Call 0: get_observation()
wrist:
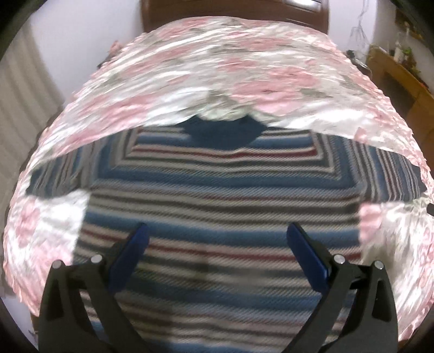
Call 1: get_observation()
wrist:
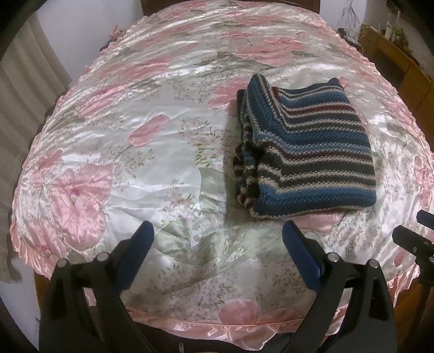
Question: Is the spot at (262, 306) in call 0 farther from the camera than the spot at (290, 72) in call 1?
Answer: No.

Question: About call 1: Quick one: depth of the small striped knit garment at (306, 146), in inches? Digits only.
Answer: 8.7

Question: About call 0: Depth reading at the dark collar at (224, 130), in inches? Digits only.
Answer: 14.2

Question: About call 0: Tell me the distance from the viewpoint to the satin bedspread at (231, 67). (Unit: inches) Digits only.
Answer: 21.3

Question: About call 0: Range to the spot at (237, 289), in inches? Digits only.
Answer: 7.5

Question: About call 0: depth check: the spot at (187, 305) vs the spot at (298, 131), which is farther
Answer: spot at (298, 131)

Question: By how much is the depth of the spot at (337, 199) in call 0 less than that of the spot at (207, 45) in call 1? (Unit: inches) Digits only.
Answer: 11.5

